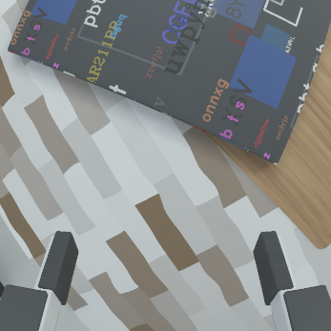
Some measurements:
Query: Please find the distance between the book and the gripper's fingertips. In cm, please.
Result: 13.0 centimetres
